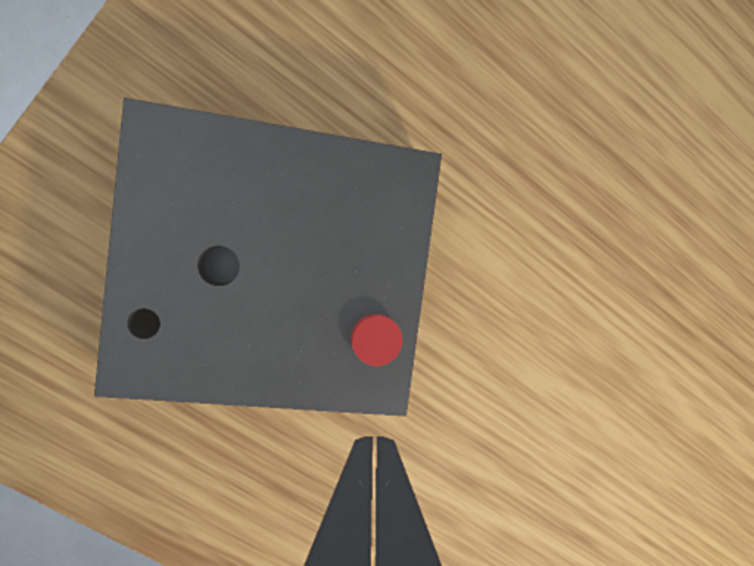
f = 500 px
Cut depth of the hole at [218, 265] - 25 mm
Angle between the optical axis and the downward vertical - 12 deg
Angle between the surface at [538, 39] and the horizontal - 0 deg
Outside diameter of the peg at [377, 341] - 32 mm
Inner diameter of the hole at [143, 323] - 18 mm
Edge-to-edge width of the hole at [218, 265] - 25 mm
